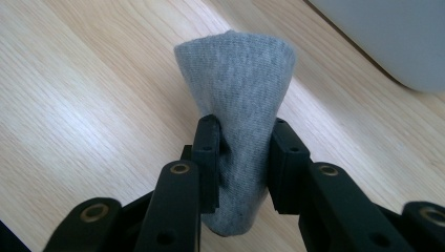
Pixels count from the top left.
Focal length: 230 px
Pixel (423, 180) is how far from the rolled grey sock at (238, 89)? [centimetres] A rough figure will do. roughly 14 centimetres
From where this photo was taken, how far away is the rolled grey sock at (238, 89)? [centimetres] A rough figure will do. roughly 8 centimetres
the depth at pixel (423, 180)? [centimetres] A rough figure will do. roughly 14 centimetres
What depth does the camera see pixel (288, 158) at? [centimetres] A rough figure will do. roughly 7 centimetres
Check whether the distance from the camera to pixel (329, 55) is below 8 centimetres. no
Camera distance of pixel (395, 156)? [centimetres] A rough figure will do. roughly 14 centimetres
